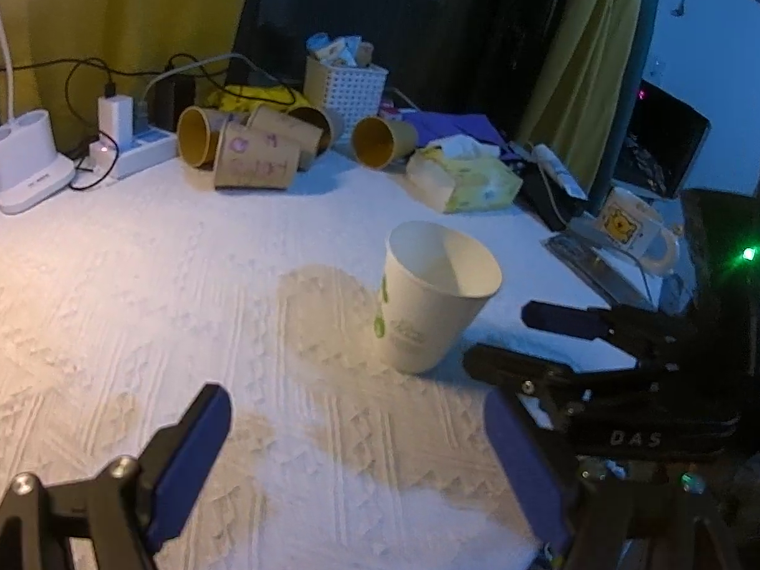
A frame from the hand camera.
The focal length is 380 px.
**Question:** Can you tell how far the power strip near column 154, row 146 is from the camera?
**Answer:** Approximately 14.9 inches.

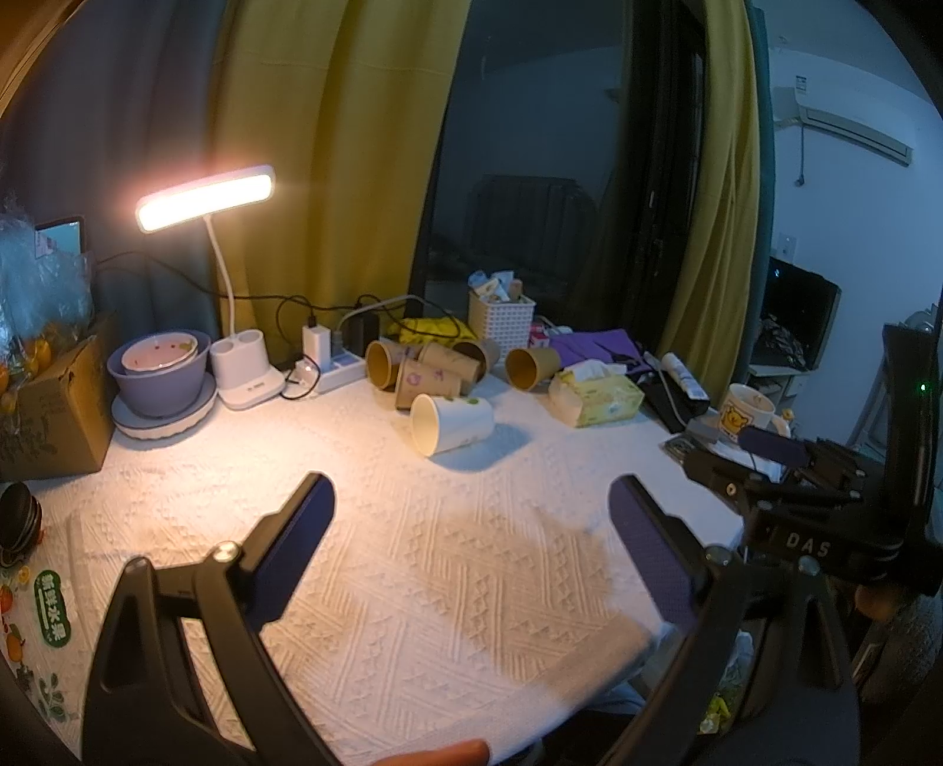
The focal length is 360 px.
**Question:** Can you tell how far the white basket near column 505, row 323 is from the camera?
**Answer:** Approximately 24.9 inches.

